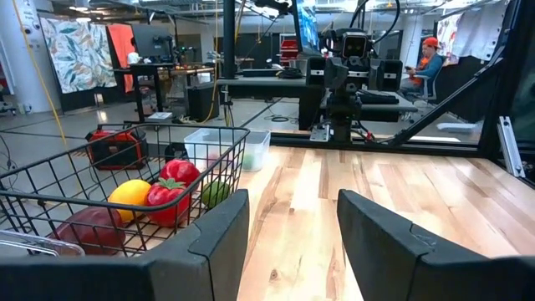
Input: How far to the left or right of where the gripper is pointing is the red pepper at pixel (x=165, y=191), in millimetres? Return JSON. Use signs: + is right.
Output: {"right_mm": -161}
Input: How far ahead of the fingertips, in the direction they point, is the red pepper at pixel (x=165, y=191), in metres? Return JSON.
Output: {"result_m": 0.251}
